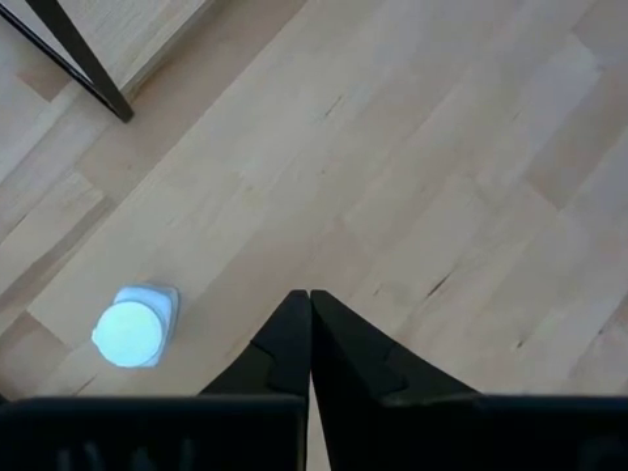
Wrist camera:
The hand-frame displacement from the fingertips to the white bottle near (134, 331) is 8.9cm left, 8.2cm down and 12.1cm forward.
